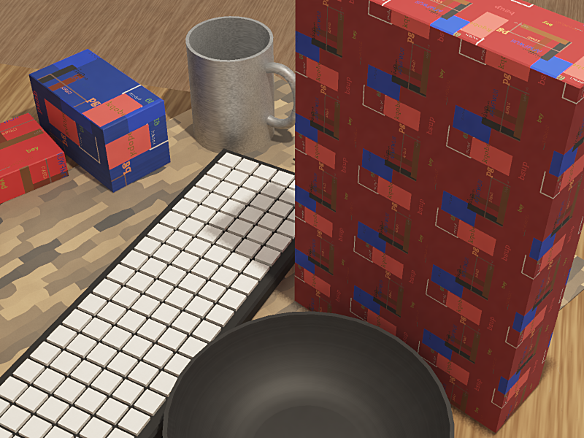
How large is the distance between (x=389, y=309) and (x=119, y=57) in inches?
86.93

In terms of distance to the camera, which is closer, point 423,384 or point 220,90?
point 423,384

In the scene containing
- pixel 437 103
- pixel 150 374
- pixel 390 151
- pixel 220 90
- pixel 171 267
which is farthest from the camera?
pixel 220 90

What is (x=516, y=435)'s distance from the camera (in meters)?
0.666

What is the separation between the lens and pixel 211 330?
2.346ft

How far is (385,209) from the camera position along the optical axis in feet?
2.041

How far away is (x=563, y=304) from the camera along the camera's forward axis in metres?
0.758

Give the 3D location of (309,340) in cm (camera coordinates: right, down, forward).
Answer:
(1.3, 9.1, 69.6)

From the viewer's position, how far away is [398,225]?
0.621m

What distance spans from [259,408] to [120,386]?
0.102 metres

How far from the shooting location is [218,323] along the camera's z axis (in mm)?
721

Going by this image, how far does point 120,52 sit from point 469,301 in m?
2.303

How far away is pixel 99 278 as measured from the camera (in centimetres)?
76.1

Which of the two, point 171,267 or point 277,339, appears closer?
point 277,339

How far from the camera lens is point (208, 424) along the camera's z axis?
652mm

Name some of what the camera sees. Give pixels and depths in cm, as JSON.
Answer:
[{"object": "box", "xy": [101, 118], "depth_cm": 82.7}]

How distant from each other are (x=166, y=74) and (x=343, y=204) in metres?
2.098

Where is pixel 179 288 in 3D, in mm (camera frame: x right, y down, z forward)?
(-91, 56, 752)
